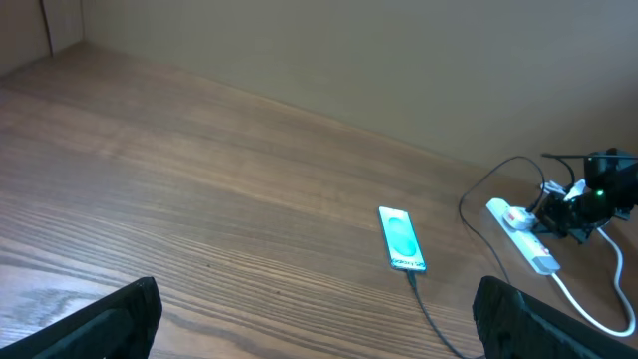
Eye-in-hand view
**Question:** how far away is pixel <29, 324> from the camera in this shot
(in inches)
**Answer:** 13.1

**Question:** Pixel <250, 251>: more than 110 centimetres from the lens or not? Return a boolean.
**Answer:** False

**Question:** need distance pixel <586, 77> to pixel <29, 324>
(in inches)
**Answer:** 44.8

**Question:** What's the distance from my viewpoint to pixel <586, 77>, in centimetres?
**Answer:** 79.0

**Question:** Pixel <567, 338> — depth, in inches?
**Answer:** 2.4

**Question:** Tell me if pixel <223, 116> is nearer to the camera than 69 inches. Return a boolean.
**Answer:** True

